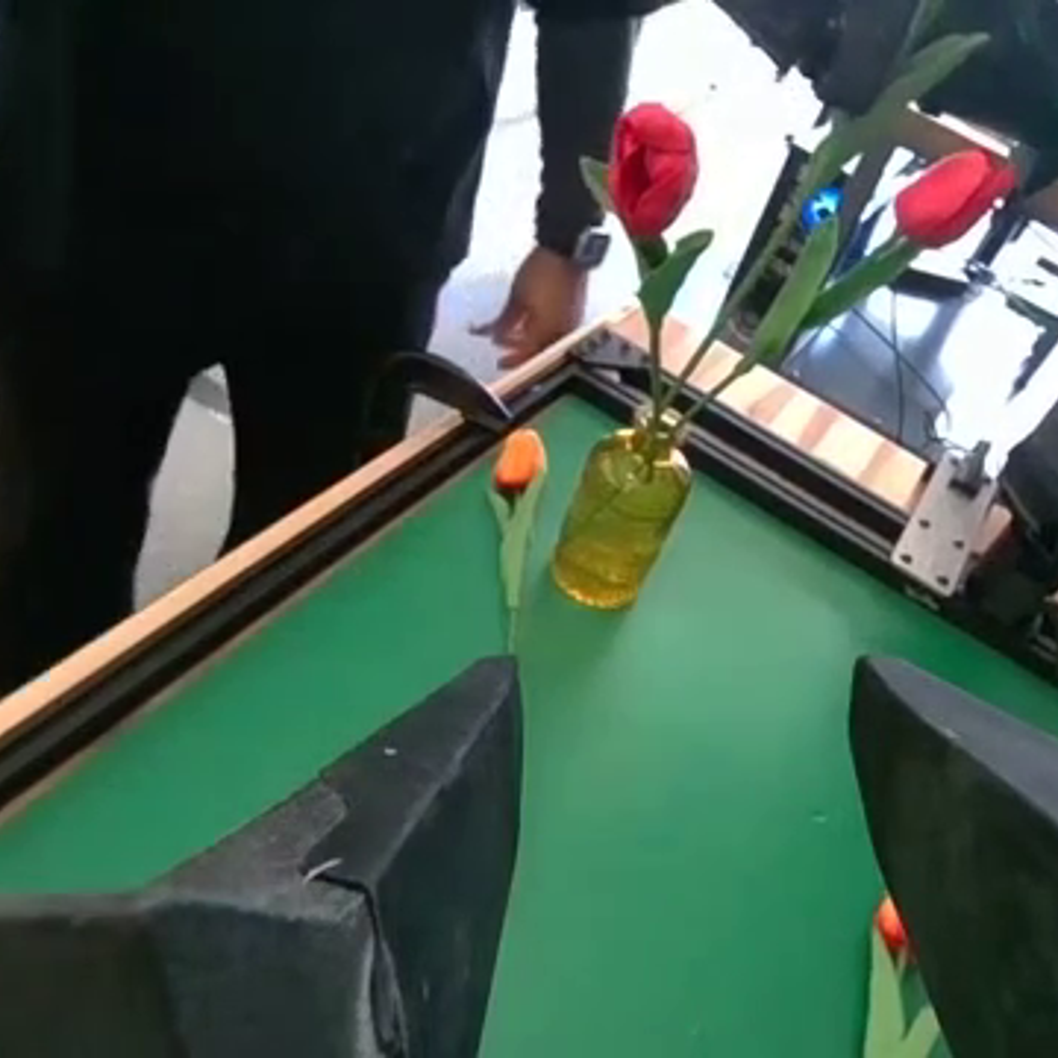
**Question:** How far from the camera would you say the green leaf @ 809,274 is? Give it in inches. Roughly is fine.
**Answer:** Roughly 17 inches.

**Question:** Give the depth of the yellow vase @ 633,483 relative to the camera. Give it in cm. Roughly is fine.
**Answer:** Depth: 55 centimetres.

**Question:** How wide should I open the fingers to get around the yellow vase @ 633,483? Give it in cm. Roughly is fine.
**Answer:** roughly 6 centimetres

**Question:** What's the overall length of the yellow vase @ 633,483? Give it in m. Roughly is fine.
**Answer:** It's 0.12 metres long.

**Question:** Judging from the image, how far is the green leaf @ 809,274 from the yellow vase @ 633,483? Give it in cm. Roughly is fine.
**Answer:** It's about 17 centimetres.

